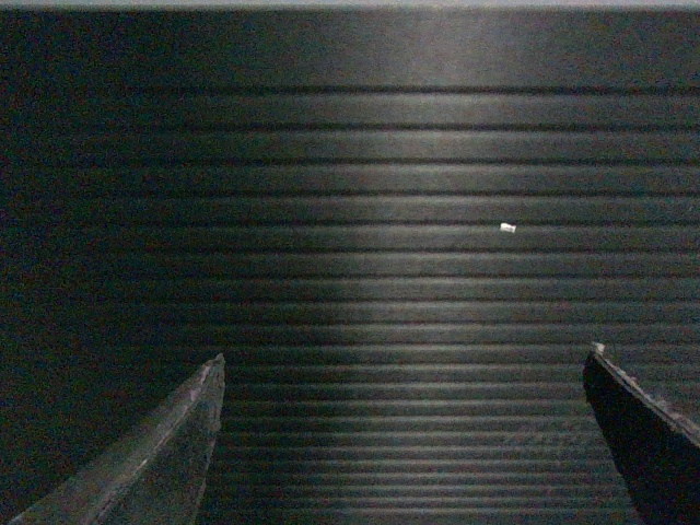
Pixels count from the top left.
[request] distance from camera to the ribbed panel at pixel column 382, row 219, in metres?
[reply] 0.312 metres
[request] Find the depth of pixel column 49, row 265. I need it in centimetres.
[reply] 31.4 centimetres
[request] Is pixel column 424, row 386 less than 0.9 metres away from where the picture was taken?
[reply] Yep
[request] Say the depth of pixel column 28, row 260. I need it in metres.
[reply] 0.317 metres
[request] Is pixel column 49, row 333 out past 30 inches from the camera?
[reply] Nope
